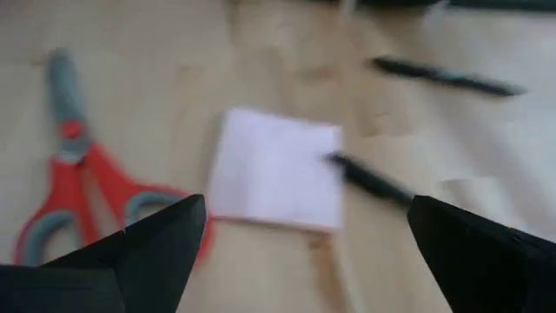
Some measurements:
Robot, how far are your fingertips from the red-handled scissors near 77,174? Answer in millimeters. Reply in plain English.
The straight-line distance between the gripper tips and the red-handled scissors near 77,174 is 123 millimeters.
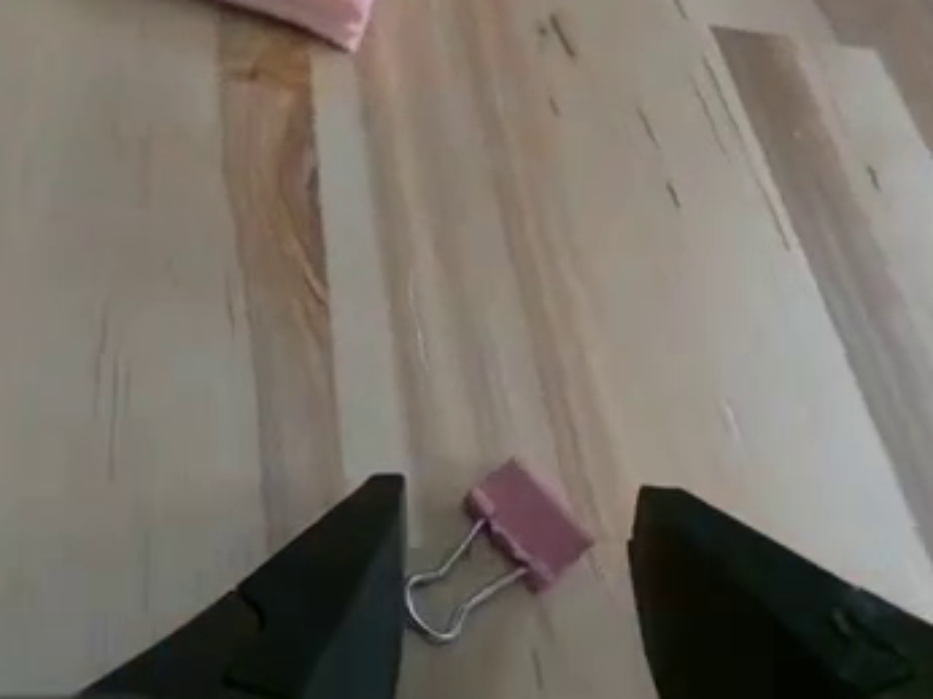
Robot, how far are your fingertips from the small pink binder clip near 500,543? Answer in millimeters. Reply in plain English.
The straight-line distance between the gripper tips and the small pink binder clip near 500,543 is 19 millimeters.
